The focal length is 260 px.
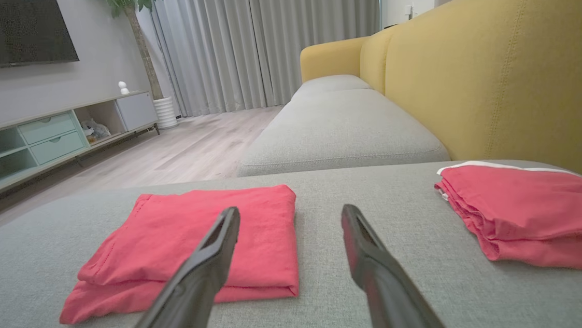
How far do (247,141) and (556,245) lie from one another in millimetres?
2052

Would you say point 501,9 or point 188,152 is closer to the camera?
point 501,9

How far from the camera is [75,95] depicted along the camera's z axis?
2.31 meters

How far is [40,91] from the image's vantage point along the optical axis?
199.8 cm

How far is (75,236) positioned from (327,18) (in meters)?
3.53

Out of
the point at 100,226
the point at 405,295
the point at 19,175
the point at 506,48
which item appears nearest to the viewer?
the point at 405,295

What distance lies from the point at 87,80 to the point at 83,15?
2.074 ft

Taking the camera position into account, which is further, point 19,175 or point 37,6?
point 37,6

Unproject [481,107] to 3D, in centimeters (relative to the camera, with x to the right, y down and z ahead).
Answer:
(39.6, -11.7, 54.2)

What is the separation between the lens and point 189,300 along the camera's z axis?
63 mm

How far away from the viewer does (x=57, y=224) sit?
404 mm

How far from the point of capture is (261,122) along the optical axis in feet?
9.21

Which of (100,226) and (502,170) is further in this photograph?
(100,226)

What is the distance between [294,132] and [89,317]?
0.65 meters

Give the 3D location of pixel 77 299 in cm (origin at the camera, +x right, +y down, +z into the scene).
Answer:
(-19.8, 12.5, 21.5)

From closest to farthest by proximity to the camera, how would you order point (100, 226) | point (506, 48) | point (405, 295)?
point (405, 295) → point (100, 226) → point (506, 48)

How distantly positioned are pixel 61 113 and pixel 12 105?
0.33 m

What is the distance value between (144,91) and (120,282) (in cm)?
307.8

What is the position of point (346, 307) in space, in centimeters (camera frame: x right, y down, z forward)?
(4.5, 11.5, 19.4)

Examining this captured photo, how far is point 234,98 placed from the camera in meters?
3.75

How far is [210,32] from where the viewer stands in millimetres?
3498

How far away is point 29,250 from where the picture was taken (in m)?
0.33

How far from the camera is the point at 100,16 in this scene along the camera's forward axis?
2.68 meters
